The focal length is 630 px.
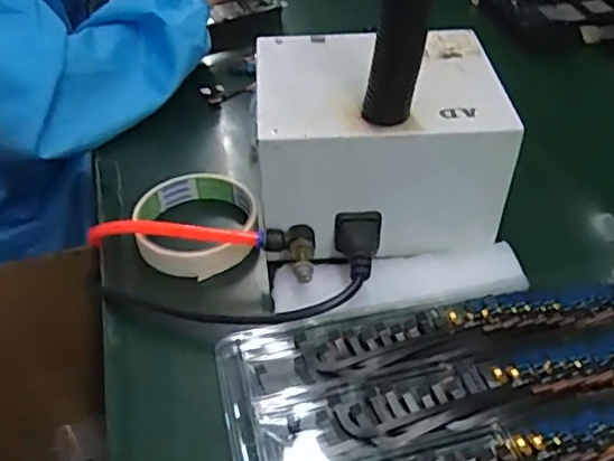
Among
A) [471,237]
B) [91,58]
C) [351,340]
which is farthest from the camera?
[91,58]

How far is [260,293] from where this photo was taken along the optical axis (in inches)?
17.68

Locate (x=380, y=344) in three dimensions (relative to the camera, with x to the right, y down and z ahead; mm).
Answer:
(42, 65, 361)

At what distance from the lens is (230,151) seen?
535mm

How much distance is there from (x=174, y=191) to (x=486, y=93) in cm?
23.0

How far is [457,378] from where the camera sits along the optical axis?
34.5 cm

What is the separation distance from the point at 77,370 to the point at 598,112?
69.5 cm

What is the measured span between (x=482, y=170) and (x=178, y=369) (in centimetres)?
22.2

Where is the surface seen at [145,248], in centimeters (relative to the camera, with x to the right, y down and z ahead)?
(-10.9, 1.2, 42.4)

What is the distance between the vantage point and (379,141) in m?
0.358

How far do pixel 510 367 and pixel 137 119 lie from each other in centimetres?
36.9

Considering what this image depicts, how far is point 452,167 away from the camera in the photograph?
1.227 feet

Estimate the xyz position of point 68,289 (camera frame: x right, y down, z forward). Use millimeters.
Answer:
(-280, 69, 741)

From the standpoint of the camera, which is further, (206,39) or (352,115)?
(206,39)

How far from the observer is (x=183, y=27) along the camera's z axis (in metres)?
0.539

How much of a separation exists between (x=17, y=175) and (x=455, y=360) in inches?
19.58

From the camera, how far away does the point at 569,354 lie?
0.356m

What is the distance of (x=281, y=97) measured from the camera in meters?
0.381

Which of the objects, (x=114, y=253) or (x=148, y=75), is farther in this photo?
(x=148, y=75)

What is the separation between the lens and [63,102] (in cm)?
49.9

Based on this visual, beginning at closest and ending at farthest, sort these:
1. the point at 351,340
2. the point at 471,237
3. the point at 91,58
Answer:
the point at 351,340 < the point at 471,237 < the point at 91,58

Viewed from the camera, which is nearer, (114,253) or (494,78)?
(494,78)

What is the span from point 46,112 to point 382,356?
32.1 cm
